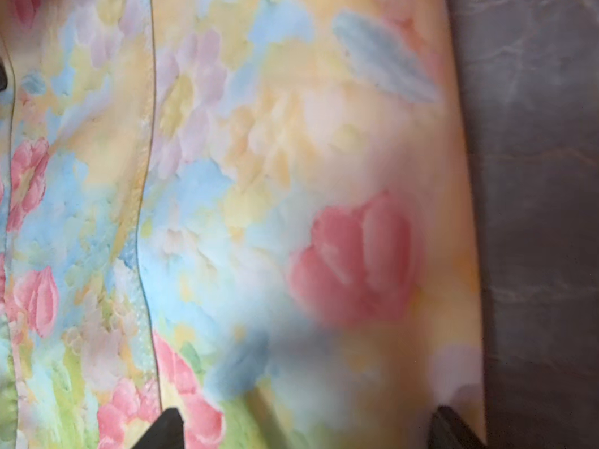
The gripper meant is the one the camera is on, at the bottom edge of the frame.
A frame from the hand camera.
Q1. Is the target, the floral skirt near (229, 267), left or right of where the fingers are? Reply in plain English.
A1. For alignment with the floral skirt near (229, 267), the direction of travel is left.

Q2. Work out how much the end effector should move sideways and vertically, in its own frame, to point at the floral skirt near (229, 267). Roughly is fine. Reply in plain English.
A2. The sideways and vertical offset from the gripper's axis to the floral skirt near (229, 267) is 2cm left and 3cm up.

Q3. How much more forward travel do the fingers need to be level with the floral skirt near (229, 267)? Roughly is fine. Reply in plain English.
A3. The remaining forward travel before the fingers are even with the floral skirt near (229, 267) is 3cm.

